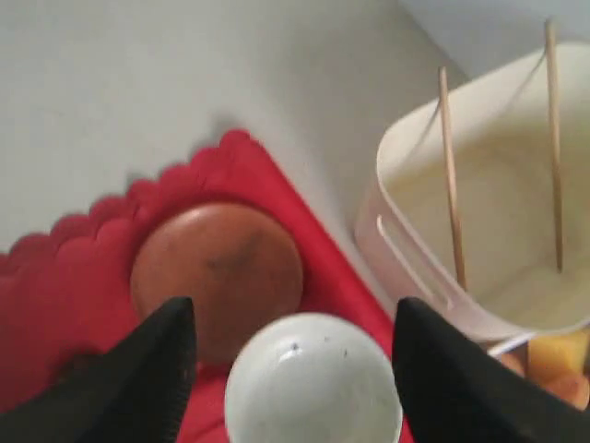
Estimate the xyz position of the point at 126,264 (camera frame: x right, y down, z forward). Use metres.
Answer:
(-0.152, 0.056, 0.419)

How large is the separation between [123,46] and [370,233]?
372 millimetres

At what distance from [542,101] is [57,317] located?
475mm

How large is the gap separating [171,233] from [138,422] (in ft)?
1.159

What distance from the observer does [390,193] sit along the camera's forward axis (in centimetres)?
45.7

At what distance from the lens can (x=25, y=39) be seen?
0.536 meters

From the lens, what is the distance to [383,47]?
0.558 metres

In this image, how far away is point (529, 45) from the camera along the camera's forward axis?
1.476ft

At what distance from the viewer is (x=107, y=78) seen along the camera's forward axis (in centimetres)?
51.7

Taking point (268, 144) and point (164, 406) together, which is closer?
point (164, 406)

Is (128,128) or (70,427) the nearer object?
(70,427)

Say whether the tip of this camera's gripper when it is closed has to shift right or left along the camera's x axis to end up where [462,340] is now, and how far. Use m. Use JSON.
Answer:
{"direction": "right", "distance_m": 0.033}

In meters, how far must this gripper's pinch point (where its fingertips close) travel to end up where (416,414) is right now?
0.034

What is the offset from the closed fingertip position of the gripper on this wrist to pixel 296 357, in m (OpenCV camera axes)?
(0.001, 0.092, 0.252)

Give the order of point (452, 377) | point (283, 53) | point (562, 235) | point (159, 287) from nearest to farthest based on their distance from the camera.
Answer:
point (452, 377) < point (159, 287) < point (562, 235) < point (283, 53)

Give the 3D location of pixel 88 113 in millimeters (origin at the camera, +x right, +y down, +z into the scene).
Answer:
(-221, -98, 495)

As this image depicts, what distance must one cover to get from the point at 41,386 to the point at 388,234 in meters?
0.306

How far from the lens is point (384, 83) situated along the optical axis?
53.3cm

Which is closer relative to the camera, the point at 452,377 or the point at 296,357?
the point at 452,377

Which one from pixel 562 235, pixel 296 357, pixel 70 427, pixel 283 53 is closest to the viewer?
pixel 70 427

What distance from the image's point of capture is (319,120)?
1.659ft

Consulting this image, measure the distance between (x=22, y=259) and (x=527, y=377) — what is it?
17.52 inches

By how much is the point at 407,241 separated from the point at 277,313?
142 millimetres

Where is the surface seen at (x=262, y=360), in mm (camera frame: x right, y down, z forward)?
(-24, 123, 357)

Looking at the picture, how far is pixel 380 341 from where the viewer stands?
0.390 metres

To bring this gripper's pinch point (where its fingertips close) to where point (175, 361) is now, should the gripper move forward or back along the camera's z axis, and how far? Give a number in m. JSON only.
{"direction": "back", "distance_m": 0.019}

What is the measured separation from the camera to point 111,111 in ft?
1.633
